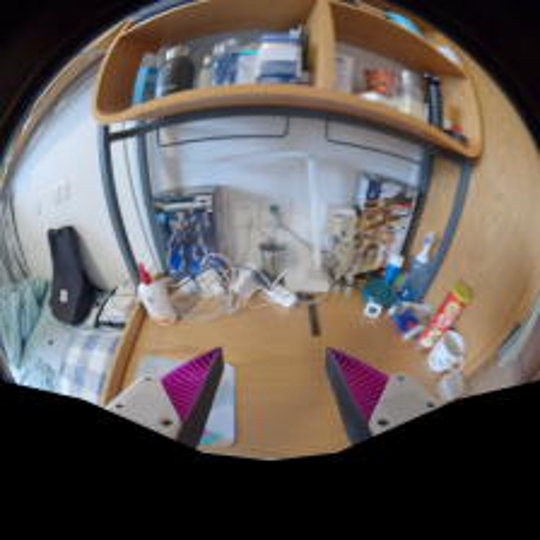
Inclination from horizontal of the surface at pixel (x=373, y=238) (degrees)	88°
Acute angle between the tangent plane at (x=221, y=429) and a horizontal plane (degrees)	1°
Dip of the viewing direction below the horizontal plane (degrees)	38°
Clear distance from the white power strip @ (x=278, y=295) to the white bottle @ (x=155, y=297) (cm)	26.3 cm
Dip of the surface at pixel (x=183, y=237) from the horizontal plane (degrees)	90°
